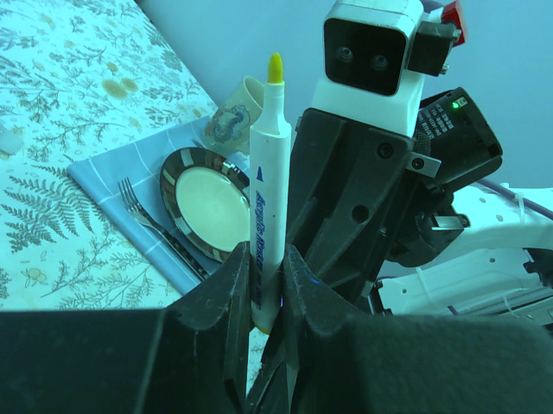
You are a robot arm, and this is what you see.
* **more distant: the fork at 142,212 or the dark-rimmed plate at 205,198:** the dark-rimmed plate
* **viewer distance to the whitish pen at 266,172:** 10cm
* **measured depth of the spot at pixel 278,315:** 13cm
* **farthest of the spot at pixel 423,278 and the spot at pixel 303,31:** the spot at pixel 303,31
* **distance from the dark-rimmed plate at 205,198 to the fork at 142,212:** 12cm
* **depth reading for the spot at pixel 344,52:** 17cm
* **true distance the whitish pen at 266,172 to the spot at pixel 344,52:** 10cm
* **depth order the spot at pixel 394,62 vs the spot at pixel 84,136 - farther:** the spot at pixel 84,136
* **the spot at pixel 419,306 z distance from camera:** 48cm
